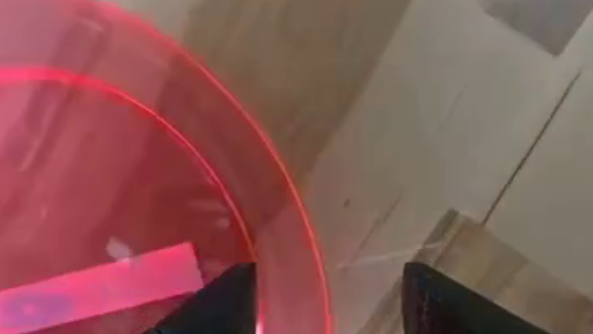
Work out how far the surface at column 396, row 0 is from the camera's viewpoint. I need it in meters. Format: JSON
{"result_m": 0.132}
what is distance of the surface at column 310, row 188 to the camera
I need it in meters. Format: JSON
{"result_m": 0.136}
Tell me the distance from the viewpoint to the surface at column 227, row 116. I need it in meters. Format: JSON
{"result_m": 0.138}
What's the distance to the surface at column 199, row 132 from the camera position? I need it in meters. Format: JSON
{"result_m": 0.138}
Estimate the camera's range to the surface at column 77, row 162. I need it in meters. Format: JSON
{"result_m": 0.140}
the depth at the surface at column 471, row 49? I need it in meters. Format: JSON
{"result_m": 0.131}
How far back from the lens is the surface at column 448, row 235? I need it in meters. Format: JSON
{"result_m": 0.134}
